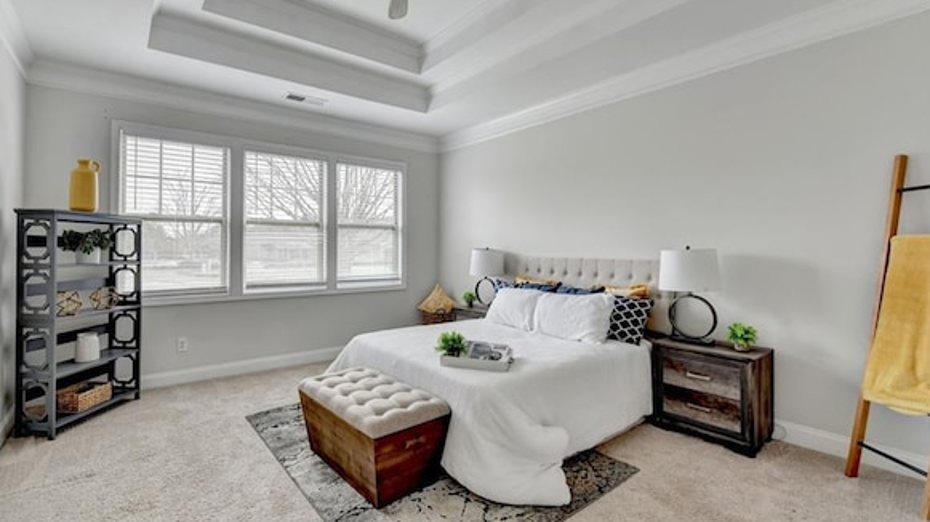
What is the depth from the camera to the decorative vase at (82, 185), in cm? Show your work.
Opposite edges: (85, 158), (82, 211)
Physical span across the view: about 38.8 cm
Apparent span = sqrt((85 - 82)^2 + (211 - 158)^2) = 53 px
Focal length: about 450 px
Distance from the camera = focal length * physical span / apparent span = 450 * 38.8 / 53 = 329.4 cm
